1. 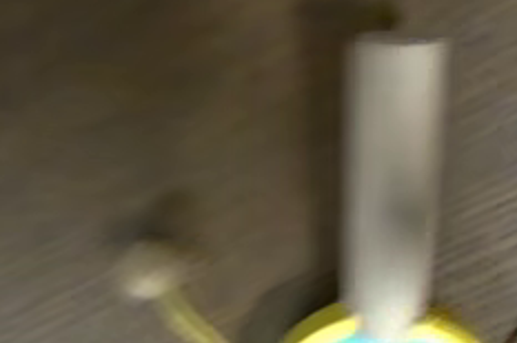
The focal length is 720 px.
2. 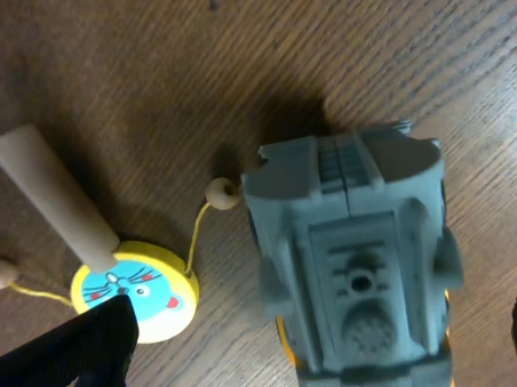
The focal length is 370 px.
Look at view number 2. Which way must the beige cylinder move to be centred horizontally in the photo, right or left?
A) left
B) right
B
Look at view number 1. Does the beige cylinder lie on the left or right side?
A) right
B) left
A
